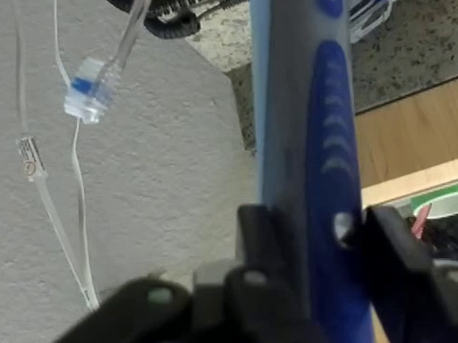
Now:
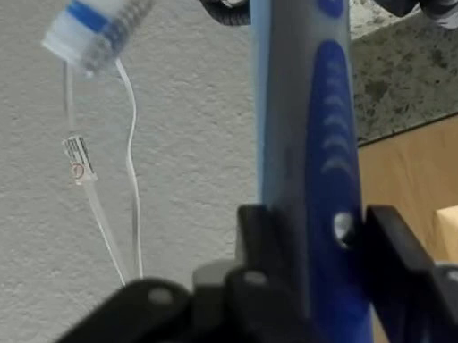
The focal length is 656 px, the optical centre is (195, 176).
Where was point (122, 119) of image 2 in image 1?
[71, 123]
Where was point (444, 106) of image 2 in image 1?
hidden
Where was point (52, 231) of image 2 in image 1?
[5, 227]
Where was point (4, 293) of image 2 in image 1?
out of view
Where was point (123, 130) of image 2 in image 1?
[72, 133]
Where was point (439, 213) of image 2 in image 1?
hidden
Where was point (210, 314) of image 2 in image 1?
on the gripper
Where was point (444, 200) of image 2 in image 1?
hidden
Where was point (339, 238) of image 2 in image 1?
on the gripper
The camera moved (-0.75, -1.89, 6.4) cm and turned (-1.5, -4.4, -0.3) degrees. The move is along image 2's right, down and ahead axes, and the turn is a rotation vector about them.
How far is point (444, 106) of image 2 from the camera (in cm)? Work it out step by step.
Match in image 1: hidden, so can't triangulate
Depth by eye: about 41.6 cm
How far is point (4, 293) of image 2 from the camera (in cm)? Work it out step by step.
Match in image 1: out of view, so can't triangulate
Depth by eye: about 61.1 cm
